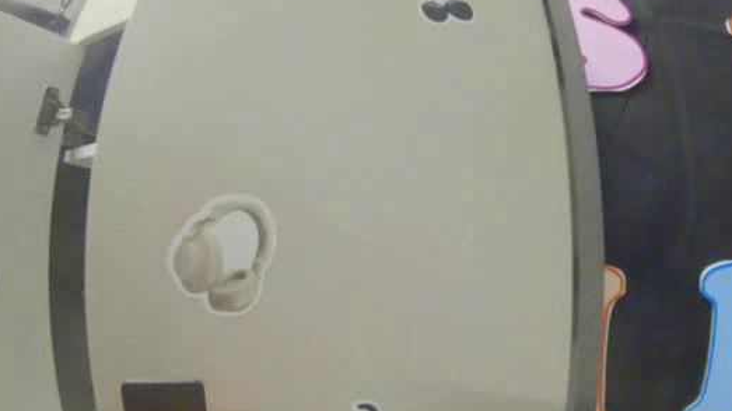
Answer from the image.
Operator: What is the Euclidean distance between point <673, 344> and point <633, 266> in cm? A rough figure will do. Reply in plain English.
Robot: Just about 16 centimetres.
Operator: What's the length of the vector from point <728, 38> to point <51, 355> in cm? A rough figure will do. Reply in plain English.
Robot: ~112 centimetres
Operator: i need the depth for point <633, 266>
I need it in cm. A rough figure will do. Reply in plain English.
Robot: 55 centimetres or so.
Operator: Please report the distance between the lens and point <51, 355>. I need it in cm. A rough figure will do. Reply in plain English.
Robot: The depth is 37 centimetres.
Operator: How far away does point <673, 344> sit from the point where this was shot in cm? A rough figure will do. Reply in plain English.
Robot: Close to 52 centimetres.
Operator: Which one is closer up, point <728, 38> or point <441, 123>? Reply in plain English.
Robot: Point <441, 123> is closer.
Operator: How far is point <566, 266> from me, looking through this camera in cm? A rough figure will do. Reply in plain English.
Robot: That's 23 centimetres.
